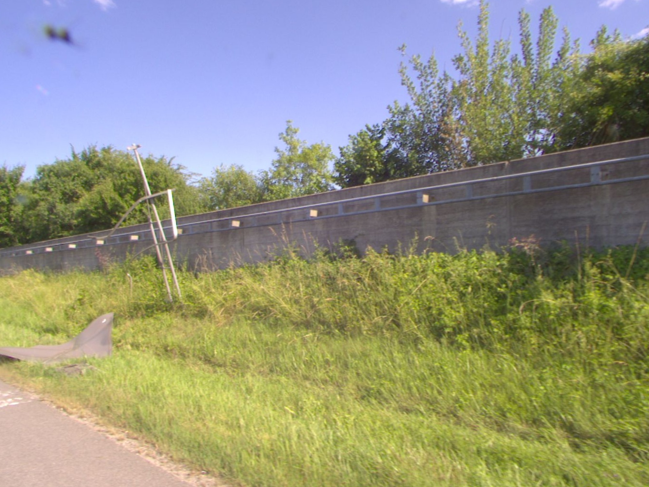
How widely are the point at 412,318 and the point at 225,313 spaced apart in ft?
13.4

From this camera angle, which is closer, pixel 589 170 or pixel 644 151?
pixel 644 151

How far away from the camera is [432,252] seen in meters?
7.87

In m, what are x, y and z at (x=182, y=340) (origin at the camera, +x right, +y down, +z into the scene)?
(-2.66, 1.74, 8.68)

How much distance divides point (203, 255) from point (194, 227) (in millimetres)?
820

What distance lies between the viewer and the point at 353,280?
307 inches

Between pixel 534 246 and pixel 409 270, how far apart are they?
1969mm

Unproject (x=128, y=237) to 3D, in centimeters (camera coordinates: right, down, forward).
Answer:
(-635, -18, 1508)

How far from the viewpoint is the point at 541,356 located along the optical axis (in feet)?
17.2

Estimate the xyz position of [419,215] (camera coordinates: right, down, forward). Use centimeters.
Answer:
(162, -45, 808)

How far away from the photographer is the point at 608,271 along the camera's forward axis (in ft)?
18.6

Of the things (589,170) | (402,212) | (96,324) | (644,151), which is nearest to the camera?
(644,151)

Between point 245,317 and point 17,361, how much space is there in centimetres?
378

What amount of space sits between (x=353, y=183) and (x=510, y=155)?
11.3 feet

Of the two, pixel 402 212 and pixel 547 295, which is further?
pixel 402 212

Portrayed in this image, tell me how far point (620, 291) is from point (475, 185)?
2585 millimetres

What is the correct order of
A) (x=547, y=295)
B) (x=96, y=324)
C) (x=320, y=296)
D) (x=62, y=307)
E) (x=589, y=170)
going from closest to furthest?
(x=547, y=295), (x=589, y=170), (x=320, y=296), (x=96, y=324), (x=62, y=307)

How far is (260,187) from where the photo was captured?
1326 centimetres

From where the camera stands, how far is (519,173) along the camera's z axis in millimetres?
6975

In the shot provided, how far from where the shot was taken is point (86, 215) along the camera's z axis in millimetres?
19565

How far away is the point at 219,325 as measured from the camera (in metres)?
8.90

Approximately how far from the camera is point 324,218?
359 inches

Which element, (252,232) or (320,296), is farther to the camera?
(252,232)
